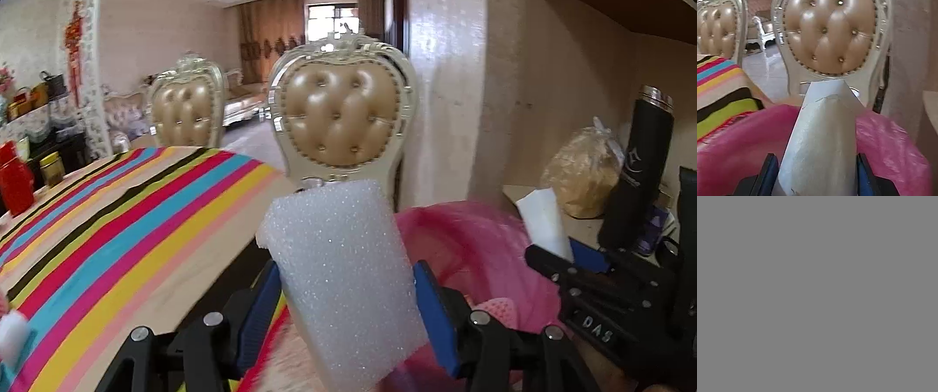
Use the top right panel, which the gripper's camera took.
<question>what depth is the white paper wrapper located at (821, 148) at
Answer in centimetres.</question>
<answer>The white paper wrapper located at (821, 148) sits about 11.5 cm away.</answer>
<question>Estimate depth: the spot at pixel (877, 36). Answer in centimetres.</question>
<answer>Maybe 80.1 cm.</answer>
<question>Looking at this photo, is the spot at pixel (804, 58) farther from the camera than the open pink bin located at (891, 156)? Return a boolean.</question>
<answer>true</answer>
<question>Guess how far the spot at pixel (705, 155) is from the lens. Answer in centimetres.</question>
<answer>Maybe 20.9 cm.</answer>
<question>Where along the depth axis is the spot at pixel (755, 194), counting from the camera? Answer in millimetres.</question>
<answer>The depth is 83 mm.</answer>
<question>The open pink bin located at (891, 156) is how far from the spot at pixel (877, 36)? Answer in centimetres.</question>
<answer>About 67.3 cm, straight-line.</answer>
